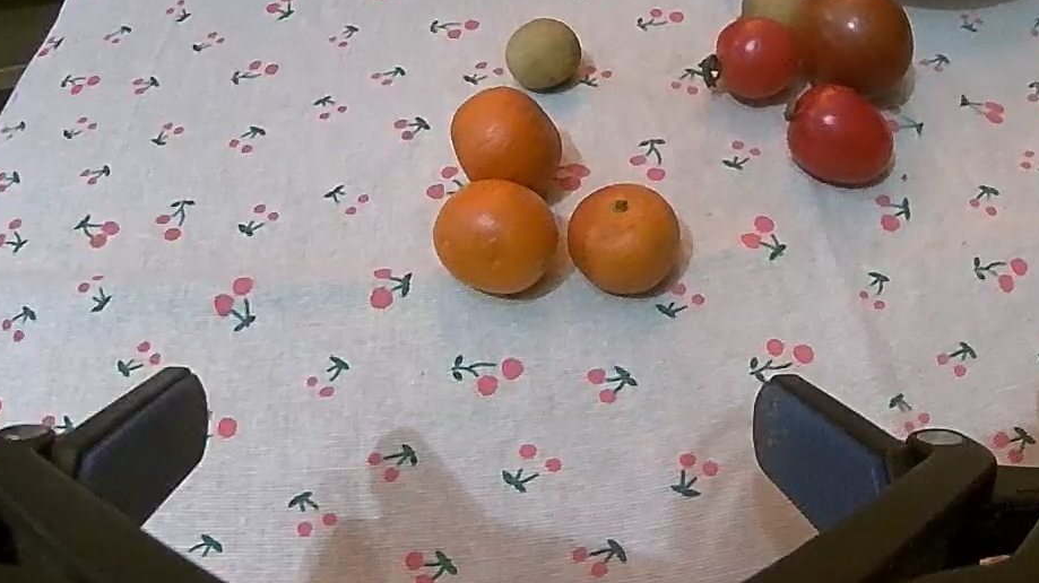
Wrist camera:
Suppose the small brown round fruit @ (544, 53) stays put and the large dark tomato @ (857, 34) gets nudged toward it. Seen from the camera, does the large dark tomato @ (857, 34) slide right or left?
left
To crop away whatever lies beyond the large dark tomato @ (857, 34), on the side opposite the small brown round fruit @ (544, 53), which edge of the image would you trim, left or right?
right
